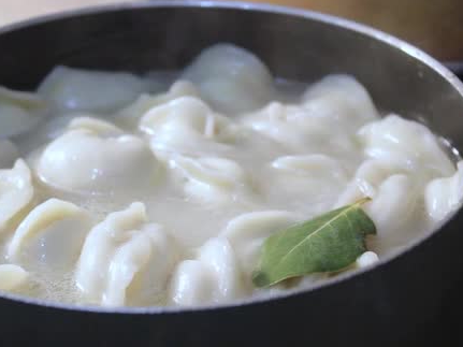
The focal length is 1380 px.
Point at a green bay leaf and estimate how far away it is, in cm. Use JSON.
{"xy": [315, 245], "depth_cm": 40.9}
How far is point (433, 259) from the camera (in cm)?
37.6
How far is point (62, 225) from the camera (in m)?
0.438
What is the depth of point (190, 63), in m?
0.556
